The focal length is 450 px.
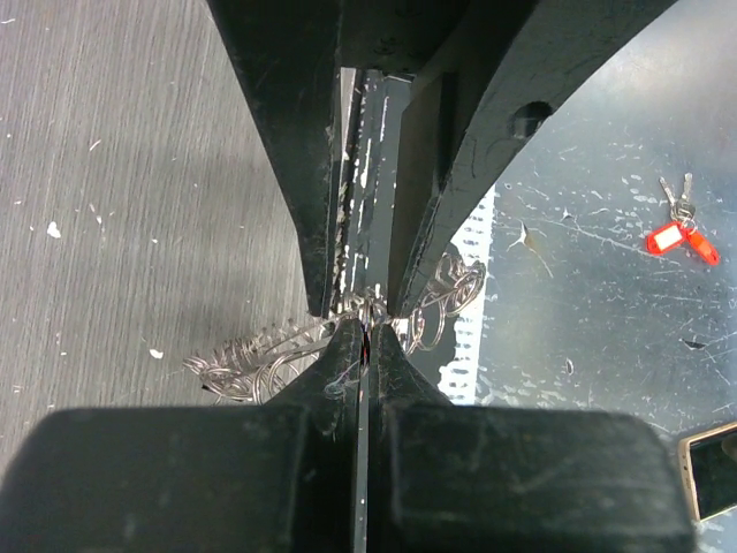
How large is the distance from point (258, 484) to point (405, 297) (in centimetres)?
10.9

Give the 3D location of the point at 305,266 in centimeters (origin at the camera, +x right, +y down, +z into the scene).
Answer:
(-1.7, -0.3, 12.3)

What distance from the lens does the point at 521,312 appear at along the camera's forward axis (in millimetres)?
398

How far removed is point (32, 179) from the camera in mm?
297

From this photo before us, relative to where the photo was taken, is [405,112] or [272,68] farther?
[405,112]

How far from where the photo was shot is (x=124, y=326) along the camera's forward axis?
12.17 inches

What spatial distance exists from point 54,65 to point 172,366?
222 millimetres

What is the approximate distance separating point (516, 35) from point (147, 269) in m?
0.303

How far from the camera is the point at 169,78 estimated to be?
326 mm

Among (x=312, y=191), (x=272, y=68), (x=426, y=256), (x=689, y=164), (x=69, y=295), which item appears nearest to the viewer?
(x=272, y=68)

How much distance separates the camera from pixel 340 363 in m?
0.104

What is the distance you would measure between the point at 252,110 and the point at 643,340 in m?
0.464

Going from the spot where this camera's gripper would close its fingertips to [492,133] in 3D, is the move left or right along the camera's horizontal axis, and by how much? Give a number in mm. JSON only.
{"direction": "right", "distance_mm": 28}

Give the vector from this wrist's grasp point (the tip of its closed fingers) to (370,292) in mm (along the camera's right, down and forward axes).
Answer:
(4, -6, 211)

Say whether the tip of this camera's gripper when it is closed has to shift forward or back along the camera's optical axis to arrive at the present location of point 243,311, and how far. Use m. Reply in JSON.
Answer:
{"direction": "forward", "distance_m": 0.183}

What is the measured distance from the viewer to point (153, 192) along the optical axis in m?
0.319

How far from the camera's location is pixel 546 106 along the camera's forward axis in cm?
9.0

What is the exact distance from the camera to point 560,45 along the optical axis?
2.94 inches

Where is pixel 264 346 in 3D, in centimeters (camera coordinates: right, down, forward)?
(-7.7, 5.0, 33.4)

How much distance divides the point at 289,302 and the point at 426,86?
247 mm

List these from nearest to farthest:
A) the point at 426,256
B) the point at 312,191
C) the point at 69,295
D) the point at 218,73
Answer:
1. the point at 312,191
2. the point at 426,256
3. the point at 69,295
4. the point at 218,73

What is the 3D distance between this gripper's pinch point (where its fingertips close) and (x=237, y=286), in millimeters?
206

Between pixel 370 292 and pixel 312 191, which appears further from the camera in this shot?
pixel 370 292

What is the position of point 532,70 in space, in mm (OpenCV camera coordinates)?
(29, -37, 80)

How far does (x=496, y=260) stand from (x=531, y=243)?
0.040 meters

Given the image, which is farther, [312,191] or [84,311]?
[84,311]

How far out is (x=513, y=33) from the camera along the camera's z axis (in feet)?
0.243
